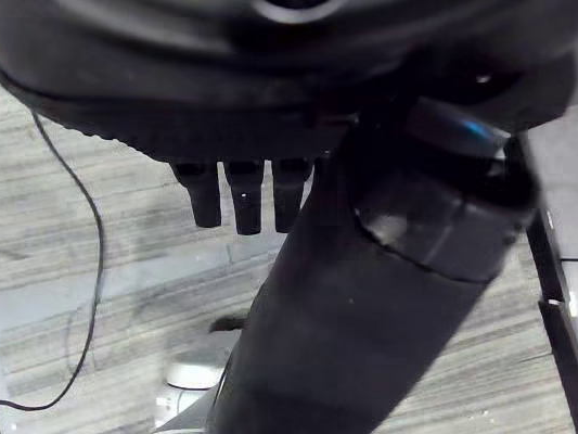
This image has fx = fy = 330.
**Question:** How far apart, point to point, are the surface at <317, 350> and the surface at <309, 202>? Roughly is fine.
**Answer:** The surface at <317, 350> and the surface at <309, 202> are 3 cm apart.

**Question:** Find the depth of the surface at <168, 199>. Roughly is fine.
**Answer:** The depth of the surface at <168, 199> is 66 cm.

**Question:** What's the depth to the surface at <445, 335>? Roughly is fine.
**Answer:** The depth of the surface at <445, 335> is 6 cm.

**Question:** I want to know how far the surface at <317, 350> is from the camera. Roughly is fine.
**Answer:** From where the picture was taken, the surface at <317, 350> is about 6 cm away.

